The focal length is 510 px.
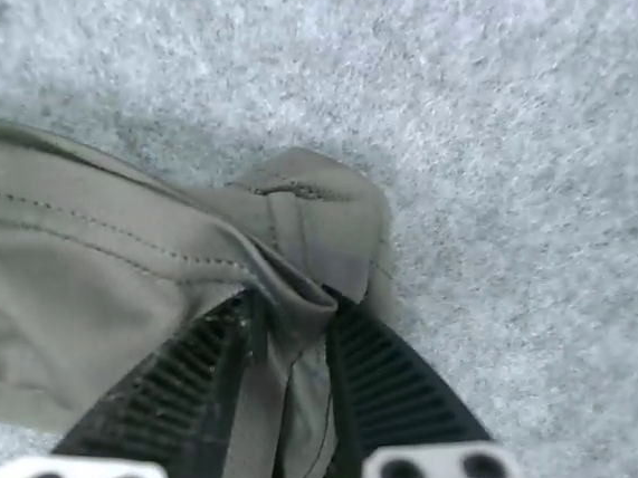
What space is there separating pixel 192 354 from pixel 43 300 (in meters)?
0.071

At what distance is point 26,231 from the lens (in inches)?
5.58

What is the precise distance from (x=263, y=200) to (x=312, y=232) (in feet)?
0.052

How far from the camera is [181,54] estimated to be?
0.444ft

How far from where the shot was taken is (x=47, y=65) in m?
0.136

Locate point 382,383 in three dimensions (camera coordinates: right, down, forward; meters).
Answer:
(0.012, 0.027, 0.097)

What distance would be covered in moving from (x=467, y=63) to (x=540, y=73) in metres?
0.020

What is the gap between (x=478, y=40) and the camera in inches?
5.29

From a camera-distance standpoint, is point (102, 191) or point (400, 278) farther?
point (400, 278)

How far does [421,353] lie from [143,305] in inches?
3.61

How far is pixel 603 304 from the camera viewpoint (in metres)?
0.166

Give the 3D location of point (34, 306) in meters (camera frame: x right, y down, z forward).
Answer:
(-0.085, 0.020, 0.148)

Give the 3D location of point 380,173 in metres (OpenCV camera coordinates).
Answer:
(0.018, -0.019, 0.149)

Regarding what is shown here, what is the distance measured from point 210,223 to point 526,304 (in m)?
0.103

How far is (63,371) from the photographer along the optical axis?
6.13 inches

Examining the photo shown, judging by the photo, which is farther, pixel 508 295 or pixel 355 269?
pixel 508 295

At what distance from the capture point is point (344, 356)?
10.7 centimetres

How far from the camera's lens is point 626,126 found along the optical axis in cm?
14.4

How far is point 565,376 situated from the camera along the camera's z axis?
177mm

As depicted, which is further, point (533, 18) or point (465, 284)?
point (465, 284)

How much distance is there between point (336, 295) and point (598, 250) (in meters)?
0.085
